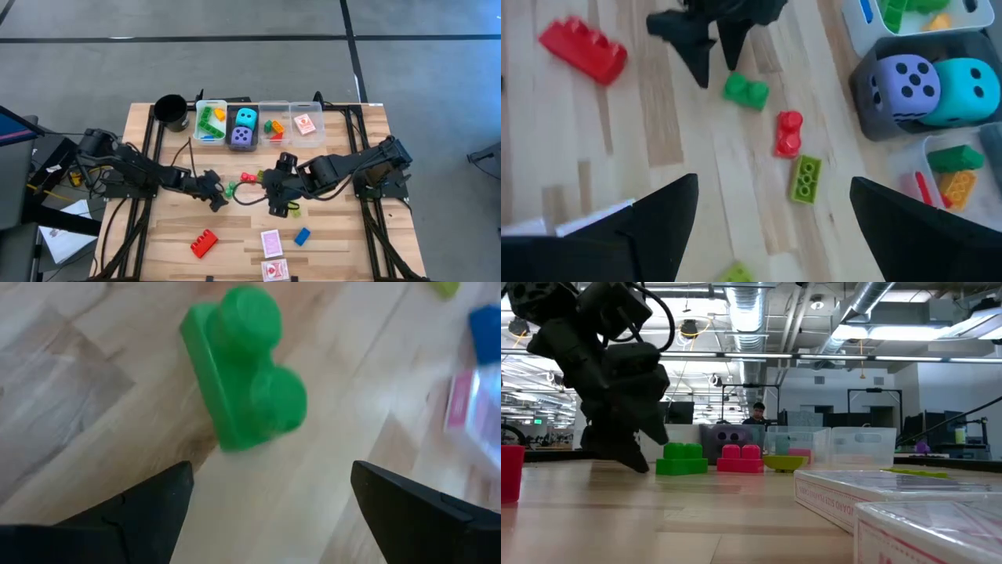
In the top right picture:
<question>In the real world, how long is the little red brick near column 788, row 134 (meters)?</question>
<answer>0.067m</answer>
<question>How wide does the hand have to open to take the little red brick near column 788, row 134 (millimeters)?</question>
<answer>33mm</answer>
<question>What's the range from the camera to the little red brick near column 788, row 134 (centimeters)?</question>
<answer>34.7cm</answer>
